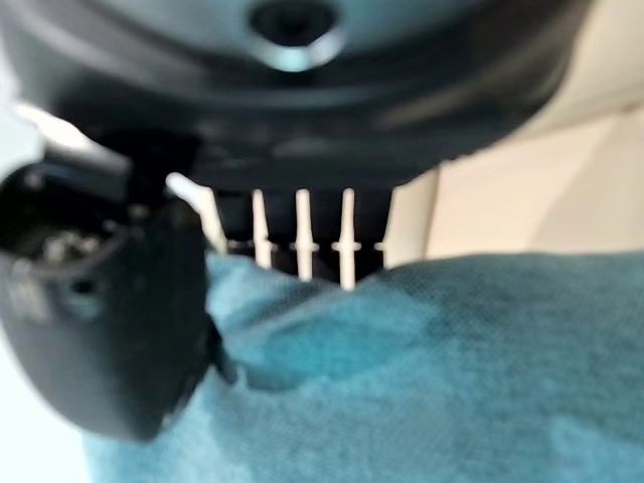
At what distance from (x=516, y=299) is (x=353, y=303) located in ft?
0.143

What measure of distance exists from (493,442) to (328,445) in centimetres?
3.9

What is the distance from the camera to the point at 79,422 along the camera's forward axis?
68 millimetres

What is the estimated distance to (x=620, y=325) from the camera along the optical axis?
0.237ft

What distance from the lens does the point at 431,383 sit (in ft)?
0.257

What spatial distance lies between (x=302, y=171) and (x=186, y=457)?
0.082 meters

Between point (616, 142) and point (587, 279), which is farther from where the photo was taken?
point (616, 142)

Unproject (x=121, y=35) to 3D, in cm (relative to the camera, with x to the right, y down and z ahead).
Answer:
(-2.7, -2.9, 4.1)

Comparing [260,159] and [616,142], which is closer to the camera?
[260,159]

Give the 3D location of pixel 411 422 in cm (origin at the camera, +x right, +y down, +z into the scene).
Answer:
(2.2, 4.3, 7.6)

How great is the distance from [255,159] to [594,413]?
0.092 meters

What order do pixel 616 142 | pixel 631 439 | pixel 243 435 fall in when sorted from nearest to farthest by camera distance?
pixel 631 439
pixel 243 435
pixel 616 142

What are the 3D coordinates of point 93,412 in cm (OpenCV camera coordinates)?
(-5.0, 3.5, 6.6)

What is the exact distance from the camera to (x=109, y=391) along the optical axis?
0.064 meters

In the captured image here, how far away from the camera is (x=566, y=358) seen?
72 millimetres

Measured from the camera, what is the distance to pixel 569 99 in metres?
0.278

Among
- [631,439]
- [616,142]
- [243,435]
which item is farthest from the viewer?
[616,142]

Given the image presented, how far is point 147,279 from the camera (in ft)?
0.196

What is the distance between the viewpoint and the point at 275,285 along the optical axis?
0.103m

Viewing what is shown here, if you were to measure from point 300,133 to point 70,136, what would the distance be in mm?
40

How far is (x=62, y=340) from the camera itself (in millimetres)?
57

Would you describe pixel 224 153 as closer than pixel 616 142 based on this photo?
Yes

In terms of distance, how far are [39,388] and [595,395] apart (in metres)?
0.121
